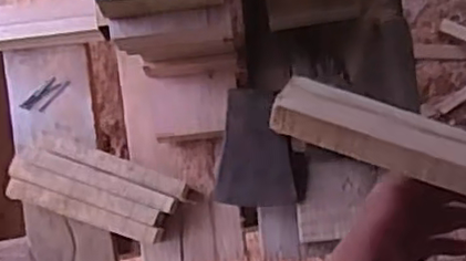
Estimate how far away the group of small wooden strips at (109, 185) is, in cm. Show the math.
Edge pixels: (12, 160), (172, 215)
Physical size ≈ 15.2 cm
Size in pixels = √((172 - 12)² + (215 - 160)²) = 169 px
Focal length ≈ 710 px
Distance = focal length × physical size / size in pixels = 710 × 15.2 / 169 = 63.9 cm
